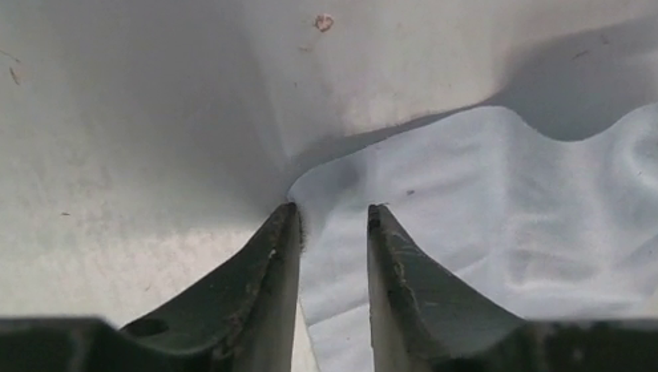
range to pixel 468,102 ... 15.0 cm
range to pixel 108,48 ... 11.8 cm
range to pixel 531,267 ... 18.6 cm
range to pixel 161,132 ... 13.1 cm
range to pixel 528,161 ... 16.4 cm
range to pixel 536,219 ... 17.6 cm
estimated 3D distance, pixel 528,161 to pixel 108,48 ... 11.5 cm
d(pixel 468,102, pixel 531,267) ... 6.7 cm
